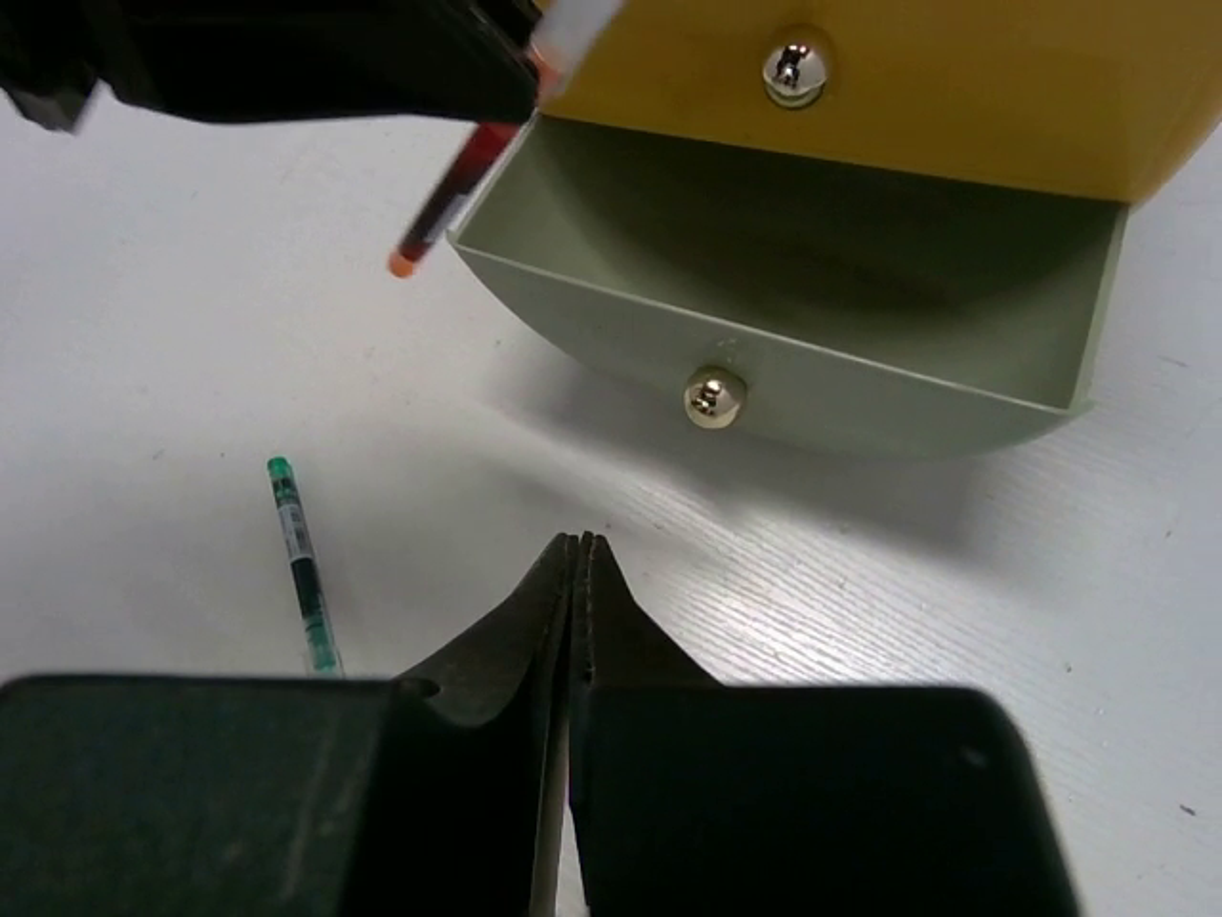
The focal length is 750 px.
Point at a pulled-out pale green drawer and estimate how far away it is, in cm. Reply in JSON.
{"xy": [892, 314], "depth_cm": 30.8}
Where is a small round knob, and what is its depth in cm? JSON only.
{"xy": [715, 396], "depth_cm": 26.3}
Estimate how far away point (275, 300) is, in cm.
41.7
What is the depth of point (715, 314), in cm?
33.4
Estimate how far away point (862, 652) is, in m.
0.278
